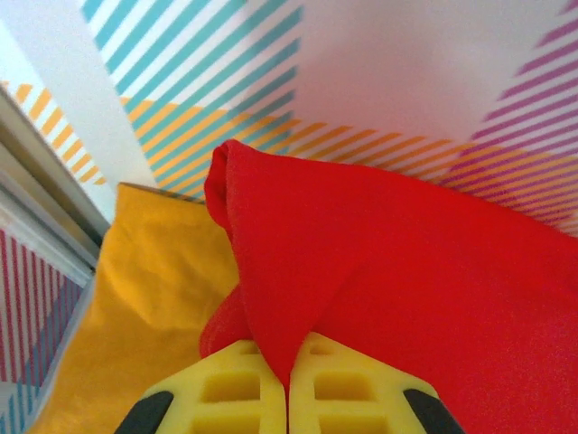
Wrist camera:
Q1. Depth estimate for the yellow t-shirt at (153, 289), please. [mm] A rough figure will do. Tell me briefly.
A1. Estimated at 231 millimetres.

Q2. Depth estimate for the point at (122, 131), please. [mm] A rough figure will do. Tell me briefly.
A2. Estimated at 197 millimetres.

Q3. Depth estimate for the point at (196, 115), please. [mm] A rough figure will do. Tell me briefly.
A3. Estimated at 180 millimetres.

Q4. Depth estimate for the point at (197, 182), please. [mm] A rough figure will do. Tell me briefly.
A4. Estimated at 232 millimetres.

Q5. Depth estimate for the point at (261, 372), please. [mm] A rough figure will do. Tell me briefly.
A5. Estimated at 70 millimetres.

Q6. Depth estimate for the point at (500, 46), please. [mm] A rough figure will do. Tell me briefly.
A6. Estimated at 129 millimetres.

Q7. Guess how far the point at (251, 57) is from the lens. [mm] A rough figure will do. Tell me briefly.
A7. Roughly 147 millimetres from the viewpoint.

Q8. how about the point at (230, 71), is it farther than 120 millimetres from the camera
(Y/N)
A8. Y

